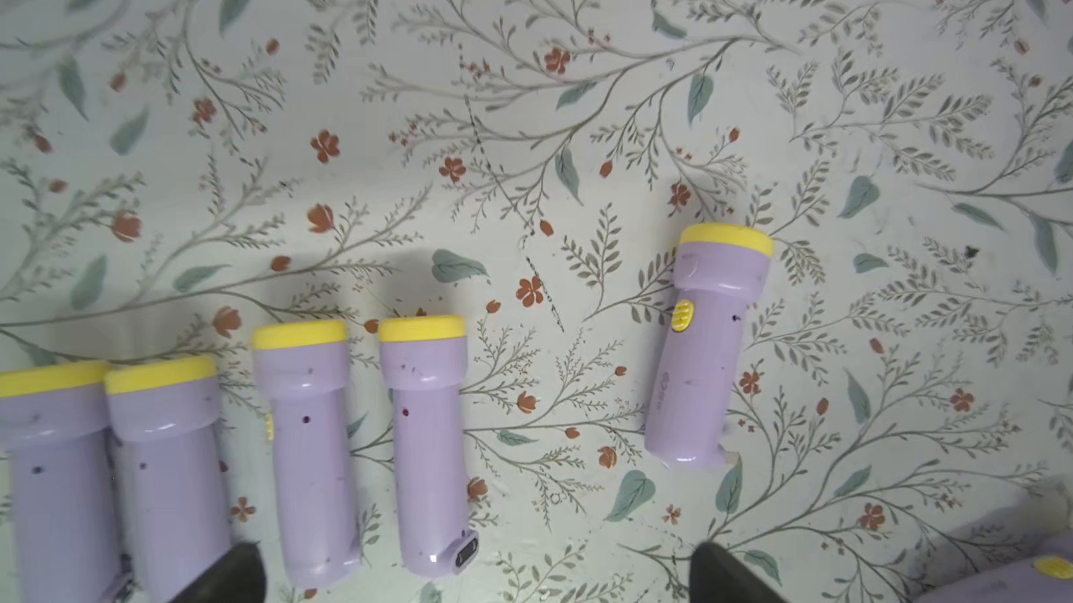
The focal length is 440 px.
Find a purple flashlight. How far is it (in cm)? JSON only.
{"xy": [721, 255], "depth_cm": 21.9}
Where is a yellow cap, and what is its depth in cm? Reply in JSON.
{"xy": [141, 378], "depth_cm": 19.6}
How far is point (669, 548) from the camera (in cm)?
24.8
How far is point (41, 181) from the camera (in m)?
0.24
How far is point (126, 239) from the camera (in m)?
0.24
